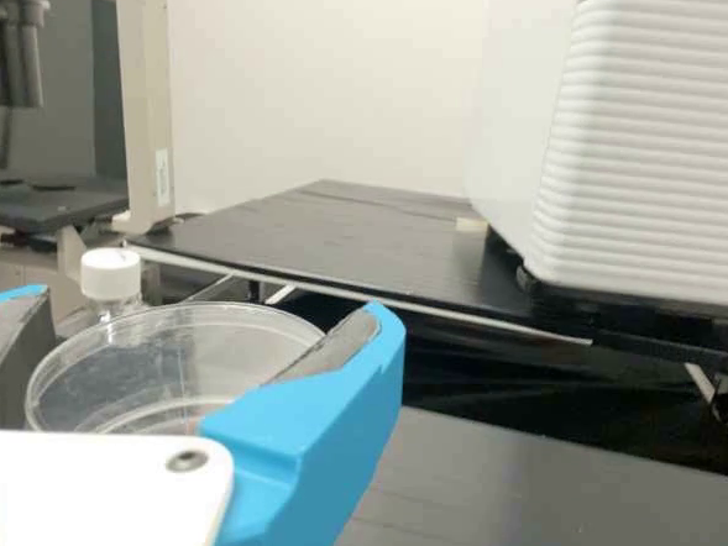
**Depth-wise, which is further back, the white-capped bottle at (111, 277) or the spot at (318, 172)?**
The spot at (318, 172)

**Tell me the distance from the viewpoint to the spot at (627, 199). Give it in meters.**
0.32m

**Between the spot at (560, 201) and the spot at (367, 235), what's closest to the camera?**
The spot at (560, 201)

**Farther one, the spot at (423, 41) or the spot at (504, 167)?**
The spot at (423, 41)

